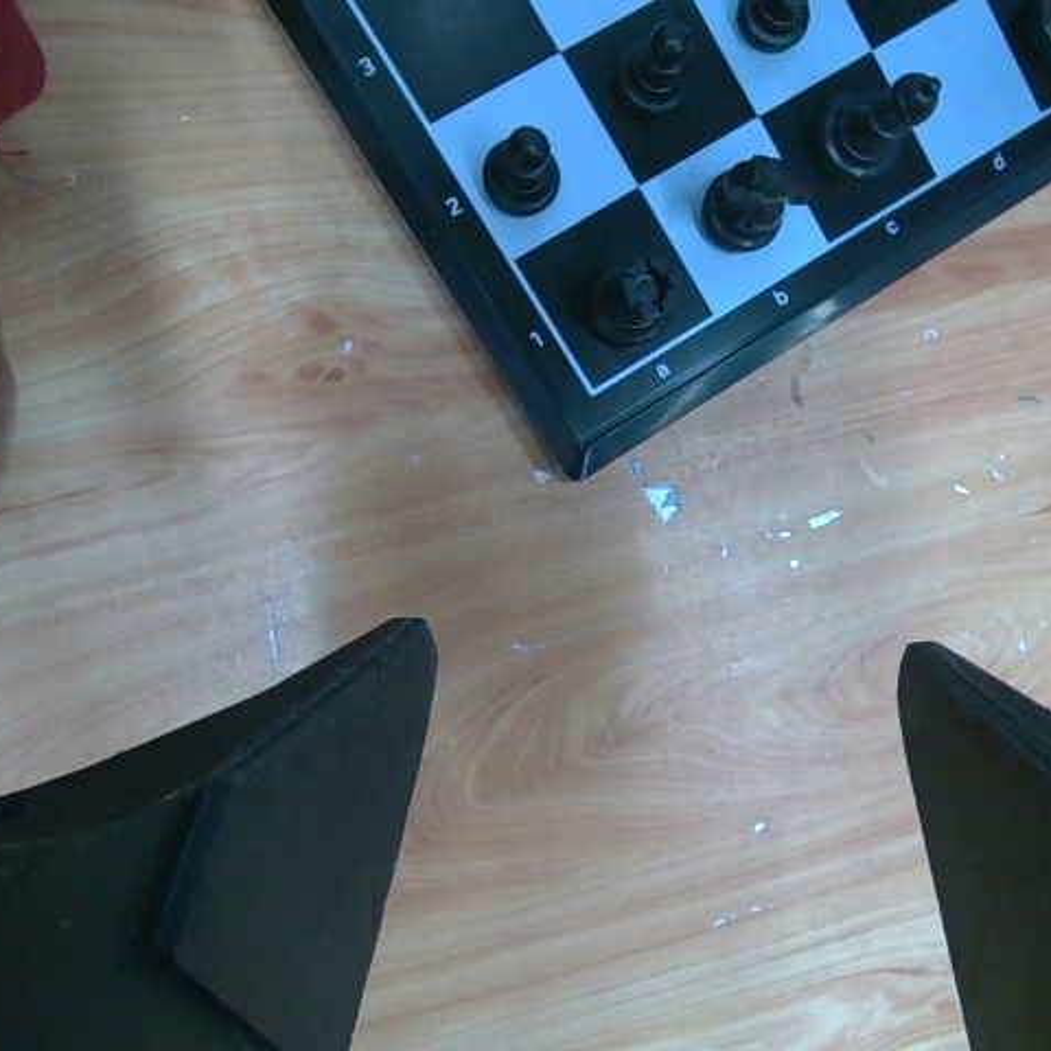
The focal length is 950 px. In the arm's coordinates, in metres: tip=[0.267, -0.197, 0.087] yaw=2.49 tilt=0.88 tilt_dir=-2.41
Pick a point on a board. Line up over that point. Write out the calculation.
Board: at (570, 252)
Where the gripper would land: (594, 607)
Gap right in the picture ~ -0.010 m
Gap up in the picture ~ 0.077 m
Picture right, in the arm's axes = (cos(yaw), sin(yaw)) = (cos(2.49), sin(2.49)) = (-0.795, 0.606)
Picture up, in the arm's axes = (-sin(yaw), cos(yaw)) = (-0.606, -0.795)
Move = gap right * picture right + gap up * picture up = -0.010 * (-0.795, 0.606) + 0.077 * (-0.606, -0.795) = (-0.039, -0.067) m
Target = tip + move = (0.267, -0.197) + (-0.039, -0.067) = (0.228, -0.264) m
Distance to move = sqrt((-0.039)**2 + (-0.067)**2) = 0.078 m
Already lined up (within 0.02 m)? 0.078 >= 0.02, so no
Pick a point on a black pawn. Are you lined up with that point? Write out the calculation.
Black pawn: at (517, 165)
Where the gripper would land: (594, 607)
Gap right in the picture ~ -0.022 m
Gap up in the picture ~ 0.088 m
Picture right, in the arm's axes = (cos(yaw), sin(yaw)) = (cos(2.49), sin(2.49)) = (-0.795, 0.606)
Picture up, in the arm's axes = (-sin(yaw), cos(yaw)) = (-0.606, -0.795)
Move = gap right * picture right + gap up * picture up = -0.022 * (-0.795, 0.606) + 0.088 * (-0.606, -0.795) = (-0.036, -0.083) m
Target = tip + move = (0.267, -0.197) + (-0.036, -0.083) = (0.231, -0.280) m
Distance to move = sqrt((-0.036)**2 + (-0.083)**2) = 0.090 m
Lined up (within 0.02 m)? 0.090 >= 0.02, so no
